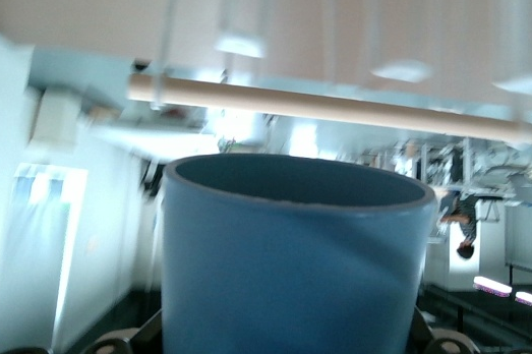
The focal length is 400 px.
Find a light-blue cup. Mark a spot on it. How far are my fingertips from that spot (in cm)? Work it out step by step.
Where the fingertips would meet: at (294, 295), depth ≈ 16.4 cm
Light-blue cup: at (294, 254), depth ≈ 8.0 cm
Forward = object depth - fingertip depth = 8.0 - 16.4 = -8.4 cm
Right of the fingertips ≈ 0.5 cm
Down from the fingertips ≈ -4.0 cm
Straight-line distance = √(forward² + right² + down²) = √((-8.4)² + 0.5² + (-4.0)²) = 9.3 cm
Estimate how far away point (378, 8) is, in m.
0.430
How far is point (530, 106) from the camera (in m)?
0.837
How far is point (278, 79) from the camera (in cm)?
85.1
